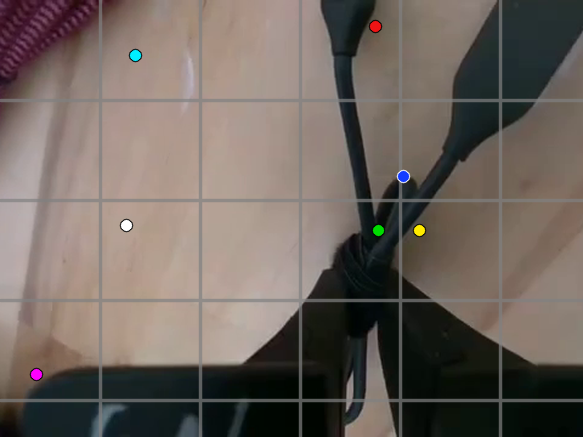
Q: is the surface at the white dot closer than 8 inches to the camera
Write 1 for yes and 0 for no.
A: 1
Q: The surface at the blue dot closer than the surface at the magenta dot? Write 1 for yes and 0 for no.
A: 1
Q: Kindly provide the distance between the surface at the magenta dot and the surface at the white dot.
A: Roughly 3.6 inches
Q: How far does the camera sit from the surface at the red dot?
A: Roughly 3.6 inches
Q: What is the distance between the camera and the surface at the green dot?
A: Roughly 3.9 inches
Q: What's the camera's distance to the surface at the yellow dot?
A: Roughly 4.2 inches
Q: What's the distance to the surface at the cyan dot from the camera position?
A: Roughly 4.3 inches
